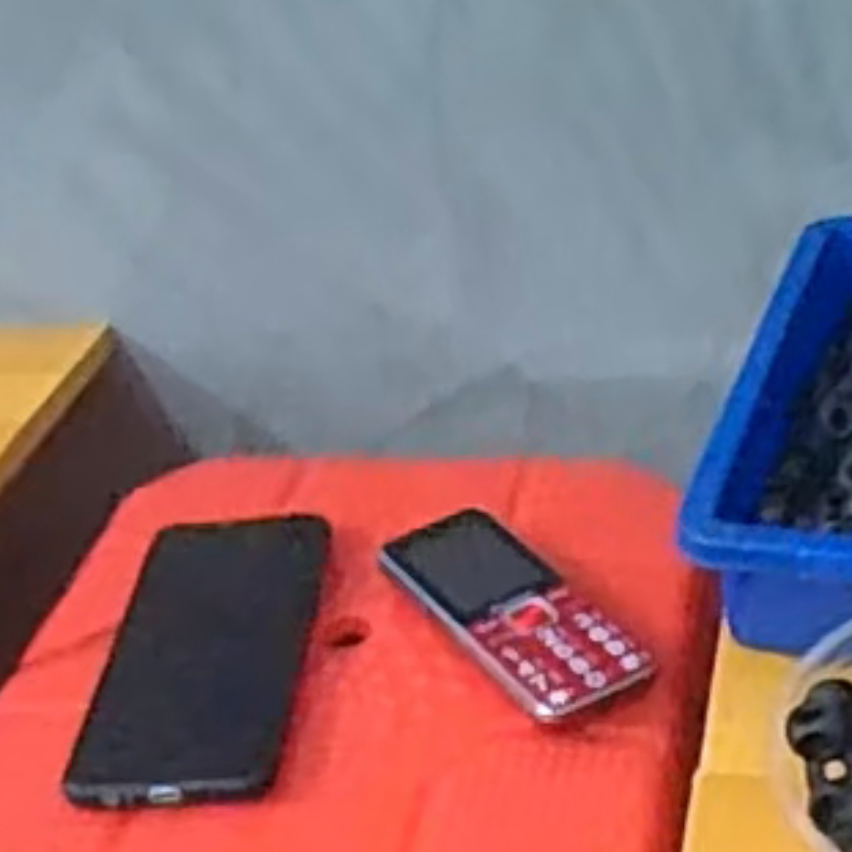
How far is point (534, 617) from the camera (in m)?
0.617
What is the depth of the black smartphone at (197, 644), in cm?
63.2
